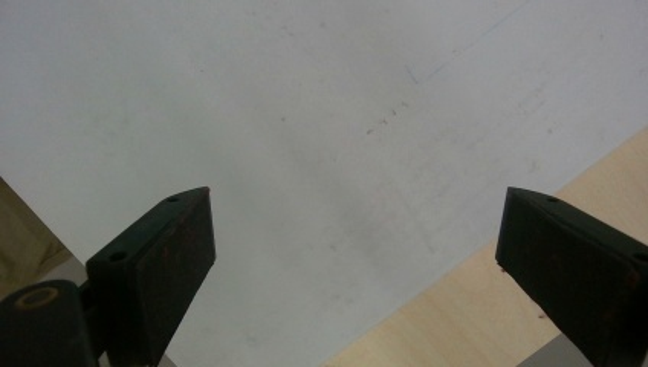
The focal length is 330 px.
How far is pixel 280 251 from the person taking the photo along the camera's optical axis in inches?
9.05

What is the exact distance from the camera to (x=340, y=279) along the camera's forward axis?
0.774 feet

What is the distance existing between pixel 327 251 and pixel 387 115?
0.102 meters

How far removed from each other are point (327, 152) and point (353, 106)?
0.114 ft

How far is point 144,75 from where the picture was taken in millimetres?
208

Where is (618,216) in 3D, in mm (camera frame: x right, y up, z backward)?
(234, -27, -261)

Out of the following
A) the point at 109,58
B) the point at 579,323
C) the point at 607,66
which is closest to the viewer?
the point at 579,323

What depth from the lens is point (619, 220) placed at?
26.2 centimetres

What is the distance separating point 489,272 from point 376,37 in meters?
0.199

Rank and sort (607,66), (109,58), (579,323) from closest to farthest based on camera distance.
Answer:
(579,323)
(109,58)
(607,66)

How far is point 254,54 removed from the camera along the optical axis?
0.694ft

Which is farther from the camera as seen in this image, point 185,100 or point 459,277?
point 459,277

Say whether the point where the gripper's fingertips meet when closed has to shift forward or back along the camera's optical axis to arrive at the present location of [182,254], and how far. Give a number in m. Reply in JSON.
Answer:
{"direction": "back", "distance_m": 0.036}

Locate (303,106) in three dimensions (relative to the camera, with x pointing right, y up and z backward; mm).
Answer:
(-13, 50, -218)

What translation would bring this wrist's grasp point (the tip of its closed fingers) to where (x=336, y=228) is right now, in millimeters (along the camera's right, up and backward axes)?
(1, -25, -118)

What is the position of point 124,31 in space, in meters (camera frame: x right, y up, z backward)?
(-0.123, 0.094, -0.204)

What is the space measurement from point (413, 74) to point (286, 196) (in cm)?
11.8

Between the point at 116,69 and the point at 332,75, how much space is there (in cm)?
13.6

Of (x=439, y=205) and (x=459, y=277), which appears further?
(x=459, y=277)

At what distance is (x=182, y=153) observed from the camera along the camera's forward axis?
0.710 ft

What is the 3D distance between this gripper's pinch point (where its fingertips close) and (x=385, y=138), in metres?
0.123

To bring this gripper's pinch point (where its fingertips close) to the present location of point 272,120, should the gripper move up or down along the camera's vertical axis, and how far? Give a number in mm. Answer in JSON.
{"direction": "up", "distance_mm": 48}

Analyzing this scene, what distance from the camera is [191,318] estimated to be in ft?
0.760

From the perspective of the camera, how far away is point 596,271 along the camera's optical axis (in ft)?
0.210

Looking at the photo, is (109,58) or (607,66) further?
(607,66)

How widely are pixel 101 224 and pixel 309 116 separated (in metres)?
0.155

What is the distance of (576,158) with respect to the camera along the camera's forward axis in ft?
0.778
